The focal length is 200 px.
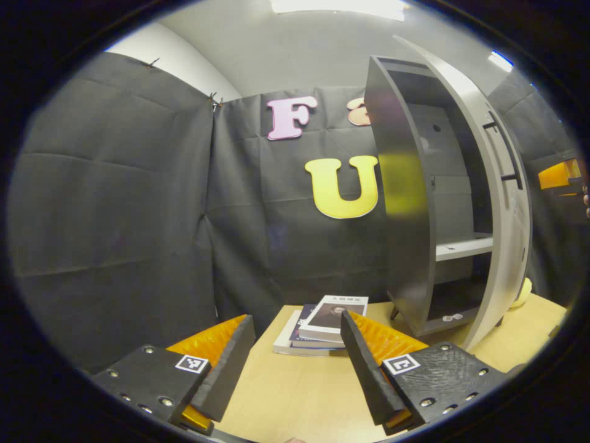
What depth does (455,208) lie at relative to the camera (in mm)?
557

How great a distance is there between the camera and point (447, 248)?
15.12 inches

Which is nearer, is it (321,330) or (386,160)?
(321,330)

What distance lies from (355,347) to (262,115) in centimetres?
119.1

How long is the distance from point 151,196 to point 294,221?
0.64m

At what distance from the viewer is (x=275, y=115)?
95.9 cm

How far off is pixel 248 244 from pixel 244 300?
0.35 metres

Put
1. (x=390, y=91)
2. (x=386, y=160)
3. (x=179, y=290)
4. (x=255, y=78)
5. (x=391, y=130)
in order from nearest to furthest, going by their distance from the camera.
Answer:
1. (x=390, y=91)
2. (x=391, y=130)
3. (x=386, y=160)
4. (x=179, y=290)
5. (x=255, y=78)

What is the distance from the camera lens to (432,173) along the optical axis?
578 mm

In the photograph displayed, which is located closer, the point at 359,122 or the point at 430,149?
the point at 430,149

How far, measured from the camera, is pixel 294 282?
912 mm

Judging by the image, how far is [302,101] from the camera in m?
0.95

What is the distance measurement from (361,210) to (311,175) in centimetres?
30.0

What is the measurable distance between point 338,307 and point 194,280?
2.022ft

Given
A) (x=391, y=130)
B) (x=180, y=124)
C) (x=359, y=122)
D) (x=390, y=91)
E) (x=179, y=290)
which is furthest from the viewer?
(x=359, y=122)

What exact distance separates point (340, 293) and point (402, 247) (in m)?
0.49

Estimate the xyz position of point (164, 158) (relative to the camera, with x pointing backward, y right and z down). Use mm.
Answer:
(-674, -566, -311)

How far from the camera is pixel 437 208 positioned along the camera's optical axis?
573 mm

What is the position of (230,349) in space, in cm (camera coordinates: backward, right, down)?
(-8.9, -3.9, 8.7)

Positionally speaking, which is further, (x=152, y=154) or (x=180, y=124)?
(x=180, y=124)

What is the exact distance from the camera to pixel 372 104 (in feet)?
1.82

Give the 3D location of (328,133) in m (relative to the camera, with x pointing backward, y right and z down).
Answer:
(-0.918, 0.173, -0.517)

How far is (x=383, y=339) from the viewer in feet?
0.31
